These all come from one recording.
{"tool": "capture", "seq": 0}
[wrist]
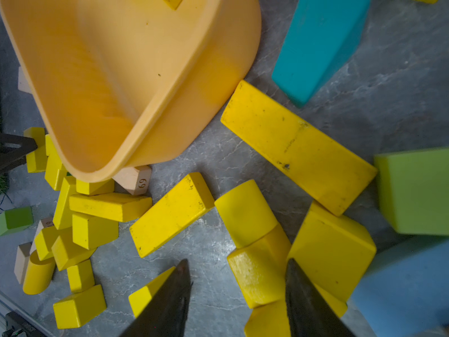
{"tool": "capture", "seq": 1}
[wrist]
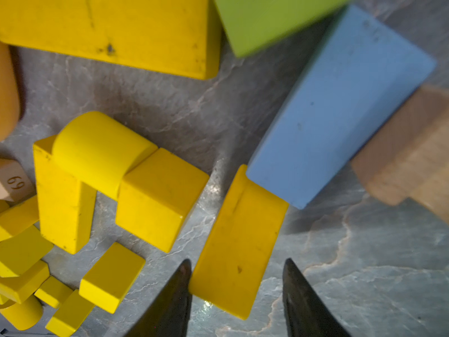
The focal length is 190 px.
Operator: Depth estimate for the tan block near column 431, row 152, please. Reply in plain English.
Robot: Depth: 4.3cm.
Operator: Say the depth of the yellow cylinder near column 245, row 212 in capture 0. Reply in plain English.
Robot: Somewhere near 11.1cm.
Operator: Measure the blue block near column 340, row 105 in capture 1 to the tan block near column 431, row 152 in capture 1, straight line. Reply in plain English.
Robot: Looks like 2.5cm.
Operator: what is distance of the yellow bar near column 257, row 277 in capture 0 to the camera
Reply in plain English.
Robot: Somewhere near 10.5cm.
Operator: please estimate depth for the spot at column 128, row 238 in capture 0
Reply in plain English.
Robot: Around 21.2cm.
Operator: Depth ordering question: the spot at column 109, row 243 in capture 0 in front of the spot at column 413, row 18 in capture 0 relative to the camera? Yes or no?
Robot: No
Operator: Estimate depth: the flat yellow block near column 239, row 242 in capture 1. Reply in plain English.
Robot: I'd say 7.9cm.
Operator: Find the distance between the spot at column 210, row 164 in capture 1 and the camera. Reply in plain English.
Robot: About 10.0cm.
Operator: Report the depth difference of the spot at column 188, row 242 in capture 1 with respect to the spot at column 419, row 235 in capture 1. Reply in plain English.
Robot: 5.0cm farther.
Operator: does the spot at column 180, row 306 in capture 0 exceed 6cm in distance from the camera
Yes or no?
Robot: Yes
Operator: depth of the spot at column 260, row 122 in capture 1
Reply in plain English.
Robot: That's 8.2cm.
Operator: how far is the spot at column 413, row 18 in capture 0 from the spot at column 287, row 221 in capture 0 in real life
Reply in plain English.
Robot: 12.1cm
